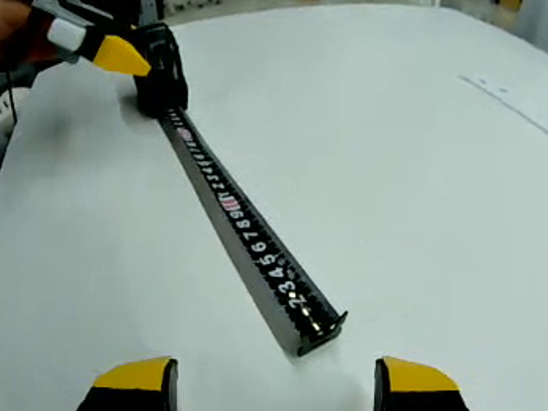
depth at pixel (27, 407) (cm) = 12
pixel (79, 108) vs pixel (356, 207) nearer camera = pixel (356, 207)
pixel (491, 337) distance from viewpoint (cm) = 15
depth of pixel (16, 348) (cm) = 14
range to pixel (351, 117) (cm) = 29
